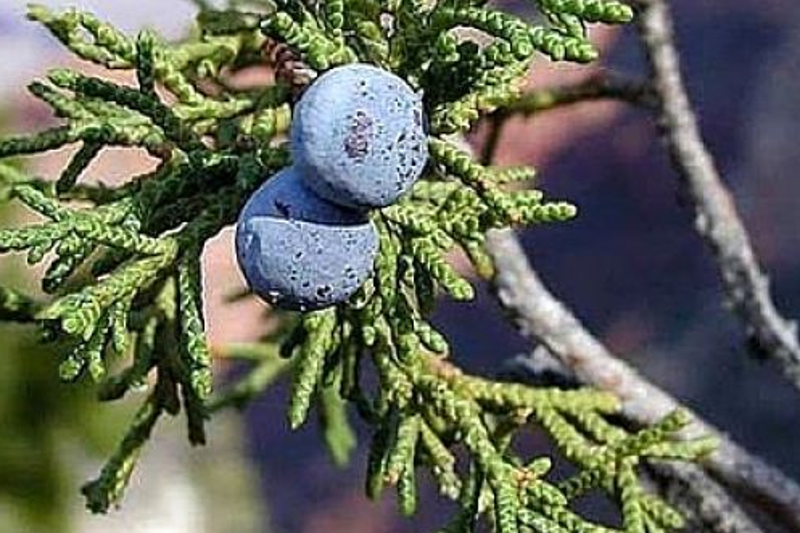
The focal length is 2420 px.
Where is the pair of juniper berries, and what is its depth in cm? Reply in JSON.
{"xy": [332, 187], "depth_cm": 12.8}
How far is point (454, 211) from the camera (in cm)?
13.9
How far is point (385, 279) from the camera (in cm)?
14.0
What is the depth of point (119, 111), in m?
0.14
